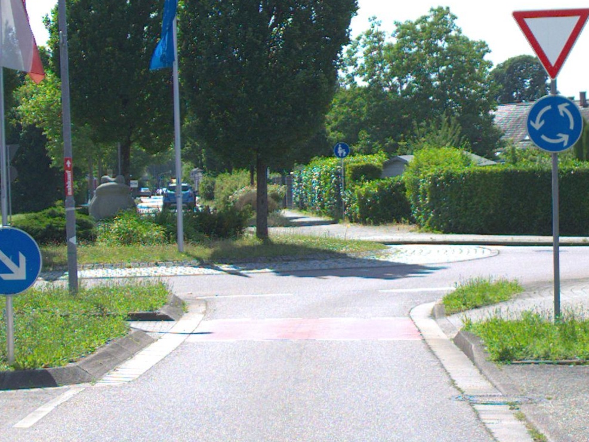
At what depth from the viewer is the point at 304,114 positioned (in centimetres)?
4234

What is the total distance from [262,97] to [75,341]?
24.0 metres

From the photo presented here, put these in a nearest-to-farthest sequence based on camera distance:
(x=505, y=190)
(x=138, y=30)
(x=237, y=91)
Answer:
(x=237, y=91)
(x=138, y=30)
(x=505, y=190)

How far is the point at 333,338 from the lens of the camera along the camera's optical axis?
22687 mm

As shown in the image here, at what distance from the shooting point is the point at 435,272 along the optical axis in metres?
36.3

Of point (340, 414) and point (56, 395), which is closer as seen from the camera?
point (340, 414)

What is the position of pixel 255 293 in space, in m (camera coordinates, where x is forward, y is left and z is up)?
(31.87, 0.61, -1.12)

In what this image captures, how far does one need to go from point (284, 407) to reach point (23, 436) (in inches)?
101

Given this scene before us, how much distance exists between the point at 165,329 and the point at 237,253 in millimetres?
16366

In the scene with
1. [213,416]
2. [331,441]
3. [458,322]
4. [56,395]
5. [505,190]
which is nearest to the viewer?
[331,441]

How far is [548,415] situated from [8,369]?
16.5ft

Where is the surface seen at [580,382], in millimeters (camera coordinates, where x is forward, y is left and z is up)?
(17229, -2403, -1348)

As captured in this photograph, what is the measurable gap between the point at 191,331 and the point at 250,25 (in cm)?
1858

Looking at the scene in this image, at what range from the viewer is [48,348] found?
18118 millimetres

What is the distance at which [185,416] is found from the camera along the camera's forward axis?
47.9 feet

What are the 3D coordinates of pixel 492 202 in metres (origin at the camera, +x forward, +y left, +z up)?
(61.46, -5.93, 0.54)

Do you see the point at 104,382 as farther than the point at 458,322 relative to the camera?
No

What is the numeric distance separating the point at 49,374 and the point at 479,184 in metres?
45.7

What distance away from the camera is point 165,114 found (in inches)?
1950

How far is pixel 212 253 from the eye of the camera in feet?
132

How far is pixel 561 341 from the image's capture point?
19.5 meters

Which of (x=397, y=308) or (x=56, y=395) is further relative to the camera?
(x=397, y=308)

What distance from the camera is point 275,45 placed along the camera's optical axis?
42.1m
